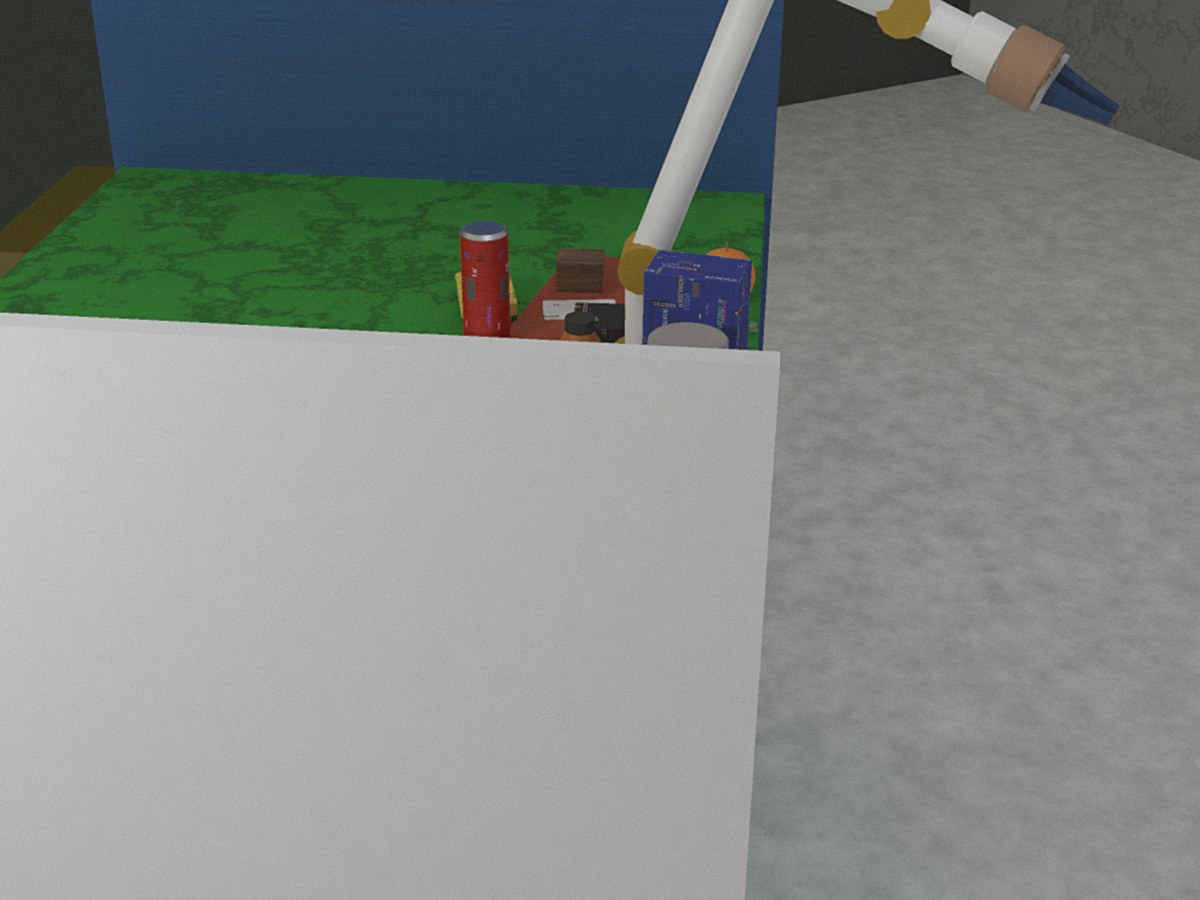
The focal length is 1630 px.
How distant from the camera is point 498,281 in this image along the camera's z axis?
1789 mm

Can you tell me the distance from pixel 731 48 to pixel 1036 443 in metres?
2.152

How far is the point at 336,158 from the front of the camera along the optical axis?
7.603ft

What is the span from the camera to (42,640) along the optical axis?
1204 mm

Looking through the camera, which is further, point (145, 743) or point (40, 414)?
point (145, 743)

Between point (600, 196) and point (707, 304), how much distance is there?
703 mm

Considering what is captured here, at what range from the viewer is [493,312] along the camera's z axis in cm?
180.3

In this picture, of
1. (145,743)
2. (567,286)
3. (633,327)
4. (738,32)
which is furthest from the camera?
(567,286)

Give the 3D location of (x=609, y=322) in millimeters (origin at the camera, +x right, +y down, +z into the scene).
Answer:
(11, -143, 1828)

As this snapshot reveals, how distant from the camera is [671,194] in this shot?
164.7 centimetres

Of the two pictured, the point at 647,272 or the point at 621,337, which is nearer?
the point at 647,272

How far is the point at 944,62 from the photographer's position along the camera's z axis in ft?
19.541

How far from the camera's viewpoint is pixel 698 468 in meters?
1.077

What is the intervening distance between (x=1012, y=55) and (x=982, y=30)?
0.040 m

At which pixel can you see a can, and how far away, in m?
[485, 279], 1.782 m

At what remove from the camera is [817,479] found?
11.094 feet

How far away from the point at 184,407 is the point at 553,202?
3.955 ft

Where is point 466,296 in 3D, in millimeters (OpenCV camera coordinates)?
(-147, -170, 1802)
